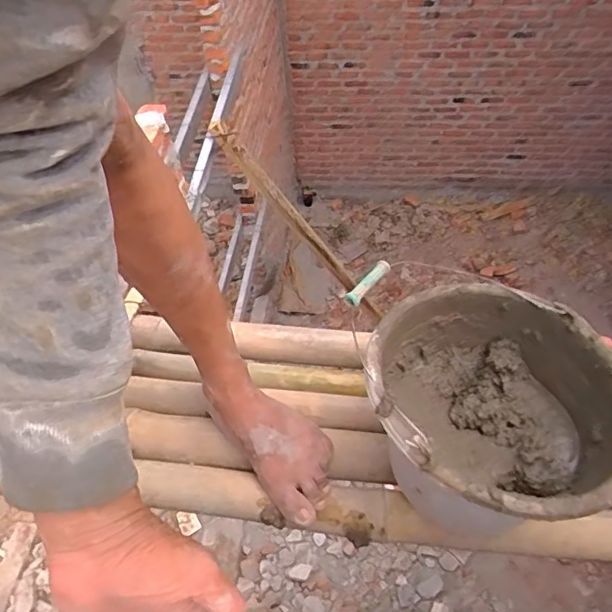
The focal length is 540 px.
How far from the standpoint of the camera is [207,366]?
0.67 metres

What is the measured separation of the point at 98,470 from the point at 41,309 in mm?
103

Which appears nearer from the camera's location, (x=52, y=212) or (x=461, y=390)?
(x=52, y=212)

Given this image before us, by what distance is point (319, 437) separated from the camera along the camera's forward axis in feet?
2.38

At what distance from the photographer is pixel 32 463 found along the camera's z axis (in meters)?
0.31

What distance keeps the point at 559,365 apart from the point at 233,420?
0.40m

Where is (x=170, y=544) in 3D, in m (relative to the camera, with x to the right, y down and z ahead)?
(-0.084, 0.149, 0.338)

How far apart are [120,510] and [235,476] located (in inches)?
15.65

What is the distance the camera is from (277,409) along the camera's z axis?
2.391ft

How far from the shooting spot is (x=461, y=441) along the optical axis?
658 millimetres

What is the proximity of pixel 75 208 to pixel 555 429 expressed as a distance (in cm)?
57.5

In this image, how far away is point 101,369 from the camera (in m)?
0.31

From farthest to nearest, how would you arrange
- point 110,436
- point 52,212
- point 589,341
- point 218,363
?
point 218,363 → point 589,341 → point 110,436 → point 52,212

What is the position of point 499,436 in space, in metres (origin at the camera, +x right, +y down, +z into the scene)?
(0.231, 0.156, 0.650)

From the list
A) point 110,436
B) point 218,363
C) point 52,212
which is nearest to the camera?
point 52,212

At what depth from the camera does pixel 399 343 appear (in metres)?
0.68

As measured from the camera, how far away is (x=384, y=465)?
731 millimetres

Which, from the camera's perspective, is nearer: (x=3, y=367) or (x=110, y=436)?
(x=3, y=367)

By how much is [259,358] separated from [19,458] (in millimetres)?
576

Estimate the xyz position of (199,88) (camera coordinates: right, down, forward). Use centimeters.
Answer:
(-53.4, -108.7, 272.5)

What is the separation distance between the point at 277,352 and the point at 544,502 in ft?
1.60

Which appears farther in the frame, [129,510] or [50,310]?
[129,510]

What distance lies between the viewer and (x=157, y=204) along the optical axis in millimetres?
541
